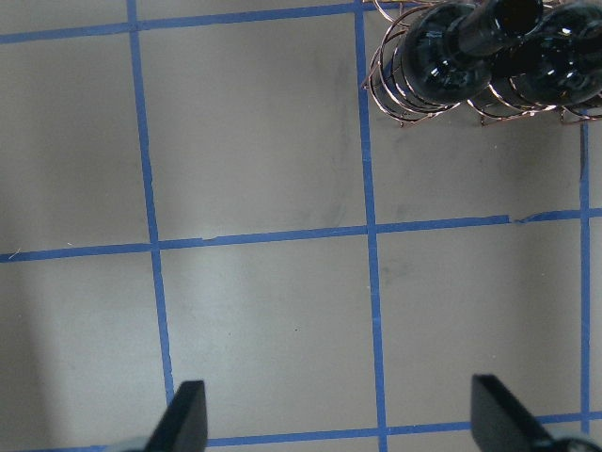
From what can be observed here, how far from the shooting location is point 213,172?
1.598 ft

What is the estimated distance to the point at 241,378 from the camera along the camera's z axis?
511mm

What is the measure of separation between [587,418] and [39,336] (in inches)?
25.57

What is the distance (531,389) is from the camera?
50.9 cm

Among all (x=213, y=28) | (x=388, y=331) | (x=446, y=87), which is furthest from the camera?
(x=388, y=331)

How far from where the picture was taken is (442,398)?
0.511 m

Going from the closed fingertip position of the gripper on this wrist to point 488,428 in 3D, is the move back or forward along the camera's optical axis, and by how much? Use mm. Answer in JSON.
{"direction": "back", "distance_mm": 29}

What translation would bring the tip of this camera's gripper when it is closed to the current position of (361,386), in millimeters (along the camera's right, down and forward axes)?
(57, 129, 350)

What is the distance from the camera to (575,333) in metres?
0.501

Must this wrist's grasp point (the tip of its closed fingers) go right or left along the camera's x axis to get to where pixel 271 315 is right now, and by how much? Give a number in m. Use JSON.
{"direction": "left", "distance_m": 0.048}

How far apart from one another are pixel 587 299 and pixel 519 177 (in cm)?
16.3

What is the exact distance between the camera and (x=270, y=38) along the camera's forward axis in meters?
0.472

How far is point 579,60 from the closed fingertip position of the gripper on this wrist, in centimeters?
28.8

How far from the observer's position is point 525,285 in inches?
19.55

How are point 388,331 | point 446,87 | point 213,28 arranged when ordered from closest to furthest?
point 446,87
point 213,28
point 388,331

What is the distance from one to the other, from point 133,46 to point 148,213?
0.596 feet

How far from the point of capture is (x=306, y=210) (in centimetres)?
49.0

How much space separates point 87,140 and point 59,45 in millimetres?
106

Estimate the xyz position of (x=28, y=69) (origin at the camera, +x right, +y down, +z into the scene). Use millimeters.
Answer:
(-301, -172, 478)

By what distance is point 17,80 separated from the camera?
479 mm

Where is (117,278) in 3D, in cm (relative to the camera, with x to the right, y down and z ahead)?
(-21.3, 6.0, 50.0)

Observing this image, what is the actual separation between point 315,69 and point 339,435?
1.379 ft

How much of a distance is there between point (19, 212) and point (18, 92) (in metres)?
0.132

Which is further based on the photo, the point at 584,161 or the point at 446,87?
the point at 584,161

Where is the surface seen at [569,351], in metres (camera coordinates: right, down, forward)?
(0.308, 0.145, 0.504)

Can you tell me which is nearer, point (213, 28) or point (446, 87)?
point (446, 87)
